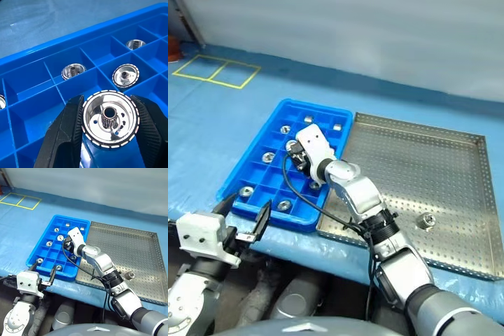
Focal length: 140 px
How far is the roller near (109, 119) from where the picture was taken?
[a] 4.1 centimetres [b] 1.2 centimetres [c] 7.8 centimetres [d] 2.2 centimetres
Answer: [c] 7.8 centimetres
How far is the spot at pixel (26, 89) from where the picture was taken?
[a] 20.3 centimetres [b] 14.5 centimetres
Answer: [a] 20.3 centimetres
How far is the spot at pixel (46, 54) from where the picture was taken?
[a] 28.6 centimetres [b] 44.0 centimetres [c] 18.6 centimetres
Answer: [c] 18.6 centimetres
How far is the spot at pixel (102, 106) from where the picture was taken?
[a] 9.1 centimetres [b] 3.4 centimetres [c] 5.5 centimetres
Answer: [a] 9.1 centimetres
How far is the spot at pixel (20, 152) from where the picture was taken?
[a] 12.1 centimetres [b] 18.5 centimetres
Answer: [a] 12.1 centimetres
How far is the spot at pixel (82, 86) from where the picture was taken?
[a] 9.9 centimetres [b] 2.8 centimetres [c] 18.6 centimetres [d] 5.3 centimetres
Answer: [c] 18.6 centimetres
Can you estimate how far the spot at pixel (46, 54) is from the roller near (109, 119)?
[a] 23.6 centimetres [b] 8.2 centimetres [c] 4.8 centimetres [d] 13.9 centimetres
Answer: [d] 13.9 centimetres
